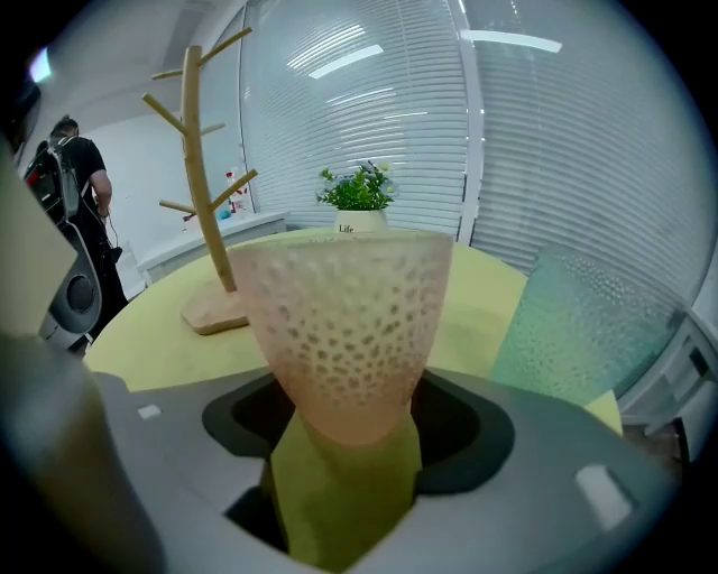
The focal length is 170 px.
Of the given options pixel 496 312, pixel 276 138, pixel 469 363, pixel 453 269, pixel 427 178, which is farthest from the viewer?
pixel 276 138

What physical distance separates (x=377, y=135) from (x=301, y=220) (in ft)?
1.620

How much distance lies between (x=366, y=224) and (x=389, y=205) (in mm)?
240

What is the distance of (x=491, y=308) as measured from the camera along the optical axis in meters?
0.165

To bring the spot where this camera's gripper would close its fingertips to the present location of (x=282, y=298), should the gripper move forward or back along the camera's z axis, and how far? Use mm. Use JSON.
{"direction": "back", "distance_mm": 63}

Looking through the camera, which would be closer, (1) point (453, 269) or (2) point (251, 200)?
(1) point (453, 269)

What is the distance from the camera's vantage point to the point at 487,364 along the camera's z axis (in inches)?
4.29

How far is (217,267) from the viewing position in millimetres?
183

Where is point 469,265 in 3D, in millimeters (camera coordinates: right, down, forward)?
(198, -35, 264)

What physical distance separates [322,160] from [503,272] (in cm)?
66.5

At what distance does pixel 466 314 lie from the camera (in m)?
0.162

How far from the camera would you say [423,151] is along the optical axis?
1.248ft

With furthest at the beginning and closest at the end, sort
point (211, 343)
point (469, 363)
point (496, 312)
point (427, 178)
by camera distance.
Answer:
point (427, 178), point (496, 312), point (211, 343), point (469, 363)

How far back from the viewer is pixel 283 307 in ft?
0.147

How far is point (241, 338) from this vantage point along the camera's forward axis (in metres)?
0.147

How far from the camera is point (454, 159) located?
1.145ft

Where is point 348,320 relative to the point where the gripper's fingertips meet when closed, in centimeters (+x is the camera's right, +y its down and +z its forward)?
(0.5, -4.3, -6.1)

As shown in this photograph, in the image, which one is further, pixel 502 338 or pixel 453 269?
pixel 453 269

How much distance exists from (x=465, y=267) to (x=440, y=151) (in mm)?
344

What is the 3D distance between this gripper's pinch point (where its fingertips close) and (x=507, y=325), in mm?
168

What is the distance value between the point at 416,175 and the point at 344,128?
29.9cm

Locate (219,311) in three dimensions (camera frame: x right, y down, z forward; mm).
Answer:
(-162, 31, 167)

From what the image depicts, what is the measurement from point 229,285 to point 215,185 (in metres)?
1.572

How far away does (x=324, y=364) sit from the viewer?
1.97 inches

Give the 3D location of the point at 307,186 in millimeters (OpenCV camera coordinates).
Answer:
(-204, -415, 642)

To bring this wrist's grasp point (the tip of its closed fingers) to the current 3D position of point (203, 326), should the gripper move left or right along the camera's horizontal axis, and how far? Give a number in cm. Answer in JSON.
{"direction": "left", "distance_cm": 16.0}

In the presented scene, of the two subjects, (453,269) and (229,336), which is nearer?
(229,336)
